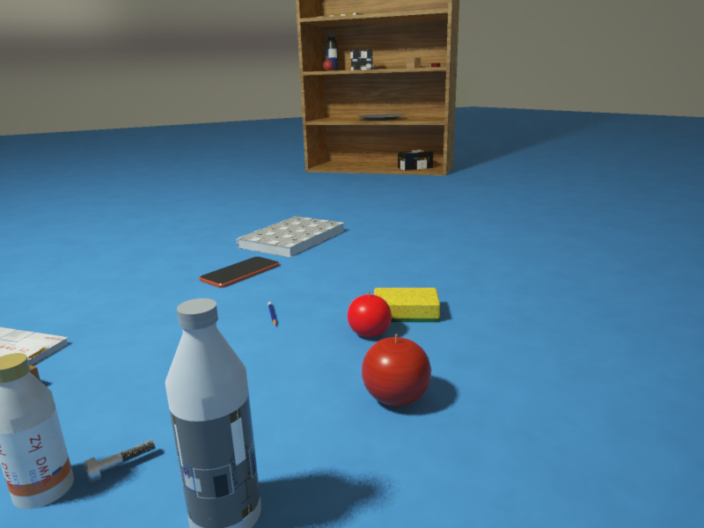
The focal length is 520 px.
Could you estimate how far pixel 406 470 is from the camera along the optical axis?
1.706 ft

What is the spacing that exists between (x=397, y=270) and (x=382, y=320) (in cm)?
31.0

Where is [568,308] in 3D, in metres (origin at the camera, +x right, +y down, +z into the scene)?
(0.363, 0.074, 0.867)

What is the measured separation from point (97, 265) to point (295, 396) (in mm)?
715

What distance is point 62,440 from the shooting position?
499mm

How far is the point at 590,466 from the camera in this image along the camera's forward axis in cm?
51.8

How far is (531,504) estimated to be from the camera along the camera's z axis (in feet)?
1.556

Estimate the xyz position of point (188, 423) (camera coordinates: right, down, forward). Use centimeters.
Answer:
(-12.8, 12.5, 40.5)

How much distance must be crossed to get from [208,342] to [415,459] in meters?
0.262

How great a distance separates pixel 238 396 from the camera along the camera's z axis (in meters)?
0.415

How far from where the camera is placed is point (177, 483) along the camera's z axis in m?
0.511

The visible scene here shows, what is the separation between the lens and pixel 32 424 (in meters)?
0.464

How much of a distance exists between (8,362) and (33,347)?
1.134 ft

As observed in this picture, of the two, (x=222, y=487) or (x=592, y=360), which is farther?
(x=592, y=360)

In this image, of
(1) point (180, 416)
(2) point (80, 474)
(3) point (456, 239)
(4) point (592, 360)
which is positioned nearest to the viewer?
(1) point (180, 416)

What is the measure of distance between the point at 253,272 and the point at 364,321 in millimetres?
370

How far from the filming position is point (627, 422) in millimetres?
581

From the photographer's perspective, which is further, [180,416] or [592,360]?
[592,360]

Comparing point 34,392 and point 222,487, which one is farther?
point 34,392

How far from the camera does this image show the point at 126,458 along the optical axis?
1.741 feet

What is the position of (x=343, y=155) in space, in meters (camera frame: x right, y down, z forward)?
(-0.039, -0.503, 2.398)

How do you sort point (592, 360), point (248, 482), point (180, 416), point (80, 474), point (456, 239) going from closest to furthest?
1. point (180, 416)
2. point (248, 482)
3. point (80, 474)
4. point (592, 360)
5. point (456, 239)

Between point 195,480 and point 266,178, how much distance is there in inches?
70.13
